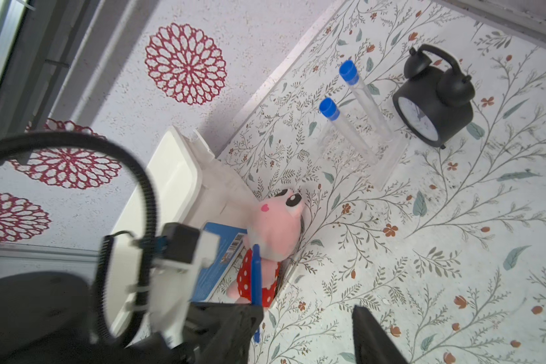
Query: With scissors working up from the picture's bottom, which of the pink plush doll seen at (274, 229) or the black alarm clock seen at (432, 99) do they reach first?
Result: The pink plush doll
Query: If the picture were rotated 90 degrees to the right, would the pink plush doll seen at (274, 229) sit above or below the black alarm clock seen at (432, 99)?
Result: Above
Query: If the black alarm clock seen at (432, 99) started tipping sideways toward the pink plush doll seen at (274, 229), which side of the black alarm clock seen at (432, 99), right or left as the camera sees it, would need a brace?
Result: Left
